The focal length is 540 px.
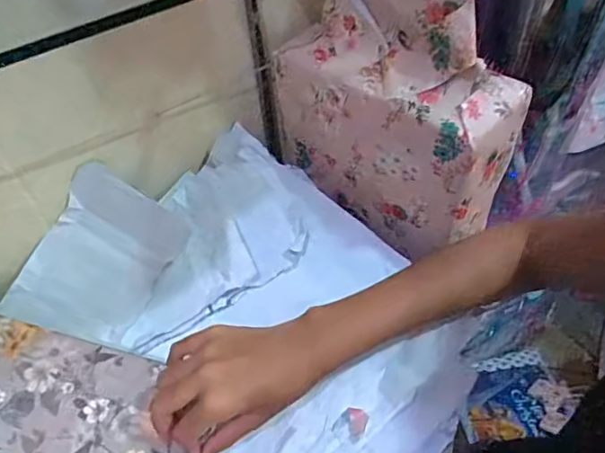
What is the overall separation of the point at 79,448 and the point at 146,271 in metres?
0.188

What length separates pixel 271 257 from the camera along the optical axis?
0.538 meters

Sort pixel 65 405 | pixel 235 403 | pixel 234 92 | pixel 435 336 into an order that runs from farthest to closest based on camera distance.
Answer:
pixel 234 92
pixel 435 336
pixel 65 405
pixel 235 403

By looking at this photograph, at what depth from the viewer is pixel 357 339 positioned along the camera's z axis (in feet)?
1.384

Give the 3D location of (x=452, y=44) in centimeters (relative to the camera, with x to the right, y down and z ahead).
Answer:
(11.4, -13.9, 41.5)

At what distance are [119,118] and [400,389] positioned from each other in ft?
1.180

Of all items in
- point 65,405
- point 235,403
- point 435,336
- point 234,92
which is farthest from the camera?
point 234,92

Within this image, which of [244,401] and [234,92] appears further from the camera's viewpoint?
[234,92]

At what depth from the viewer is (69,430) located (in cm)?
42.1

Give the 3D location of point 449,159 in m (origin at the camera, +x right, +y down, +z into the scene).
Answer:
(0.118, -0.054, 0.437)

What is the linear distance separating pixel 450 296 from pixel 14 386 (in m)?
0.362

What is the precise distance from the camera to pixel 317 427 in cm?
46.6

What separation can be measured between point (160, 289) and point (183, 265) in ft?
0.109

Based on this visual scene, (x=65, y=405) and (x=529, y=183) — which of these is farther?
(x=529, y=183)

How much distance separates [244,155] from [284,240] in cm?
9.9

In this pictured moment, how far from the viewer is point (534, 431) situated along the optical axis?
18.55 inches

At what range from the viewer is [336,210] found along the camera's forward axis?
0.547m

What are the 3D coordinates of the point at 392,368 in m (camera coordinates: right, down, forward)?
(0.079, 0.124, 0.479)

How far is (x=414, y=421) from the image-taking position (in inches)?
18.10

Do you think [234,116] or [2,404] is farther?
[234,116]

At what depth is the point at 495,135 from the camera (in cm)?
43.6

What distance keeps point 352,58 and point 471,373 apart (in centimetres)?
29.5

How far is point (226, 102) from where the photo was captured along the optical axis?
0.551 m
